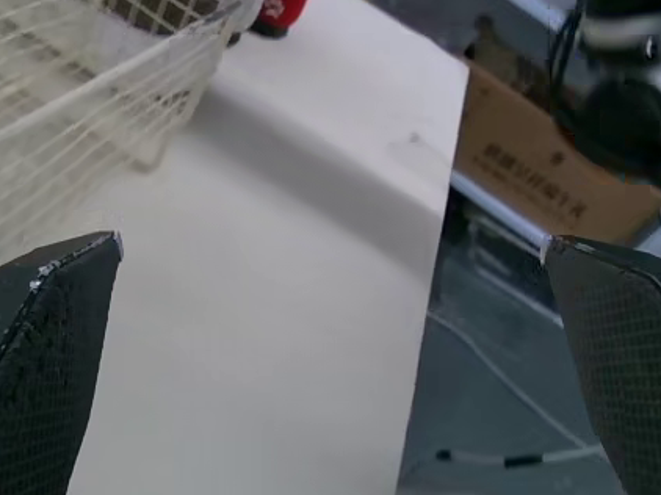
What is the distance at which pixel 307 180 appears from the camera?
404 millimetres

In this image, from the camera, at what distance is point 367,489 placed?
27.4cm

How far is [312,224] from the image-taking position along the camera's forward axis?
1.236 ft

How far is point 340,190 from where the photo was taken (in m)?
0.418

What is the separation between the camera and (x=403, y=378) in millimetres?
332

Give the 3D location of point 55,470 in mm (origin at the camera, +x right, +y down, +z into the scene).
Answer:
(-33, 27, 72)

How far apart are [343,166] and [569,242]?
34.5cm

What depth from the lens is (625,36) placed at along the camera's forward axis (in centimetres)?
36.4

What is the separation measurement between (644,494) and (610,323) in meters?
0.021

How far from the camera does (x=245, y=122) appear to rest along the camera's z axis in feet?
1.348

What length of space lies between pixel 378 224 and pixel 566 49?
16.4cm

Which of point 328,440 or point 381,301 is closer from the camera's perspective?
point 328,440

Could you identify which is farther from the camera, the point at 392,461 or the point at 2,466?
the point at 392,461

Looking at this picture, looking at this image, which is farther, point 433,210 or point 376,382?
point 433,210

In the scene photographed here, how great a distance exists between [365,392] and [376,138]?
244mm

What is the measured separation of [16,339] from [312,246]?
30.1cm

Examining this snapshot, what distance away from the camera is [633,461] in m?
0.083

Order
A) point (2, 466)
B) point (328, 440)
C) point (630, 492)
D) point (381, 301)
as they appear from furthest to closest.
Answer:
point (381, 301), point (328, 440), point (630, 492), point (2, 466)

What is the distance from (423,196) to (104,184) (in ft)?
0.815

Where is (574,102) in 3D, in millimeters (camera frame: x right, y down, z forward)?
(152, -91, 394)

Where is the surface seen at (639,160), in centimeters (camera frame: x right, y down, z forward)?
(18.2, -5.2, 37.6)

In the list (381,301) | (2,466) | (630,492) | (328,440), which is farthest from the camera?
(381,301)

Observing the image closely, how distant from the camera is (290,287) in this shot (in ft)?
1.083
